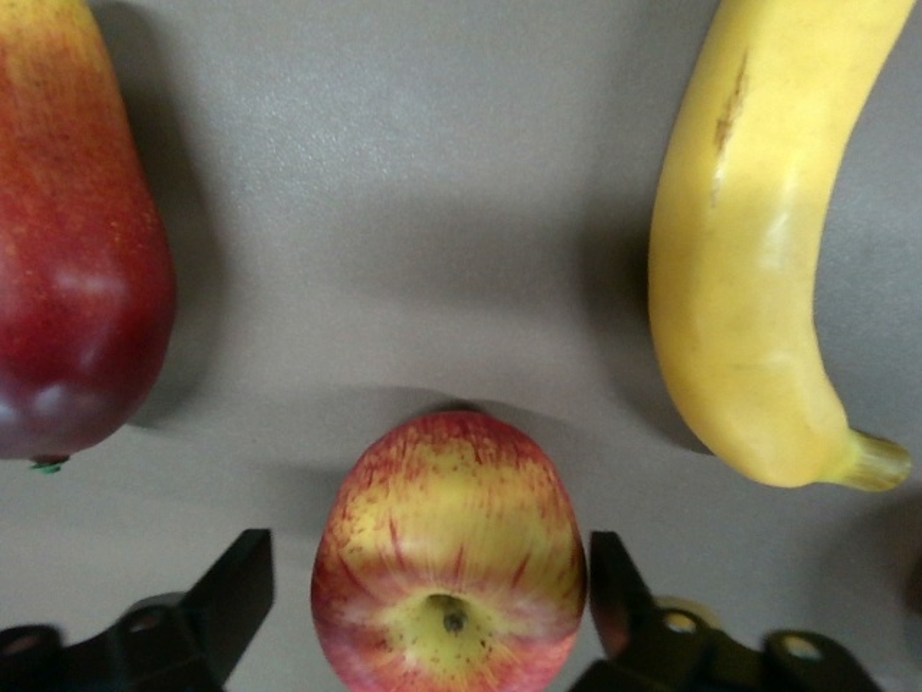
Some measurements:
[request] Tallying items from right to left across the image, does the banana get tallied before the apple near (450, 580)?
[reply] Yes
[request] If the gripper shifted slightly right, as seen from its camera, would its distance to the banana become larger or smaller?
[reply] Smaller
[request] Calling sorted(objects, key=lambda o: o.y) on pixel coordinates with y pointing down, which is first, the banana or the apple?
[reply] The banana
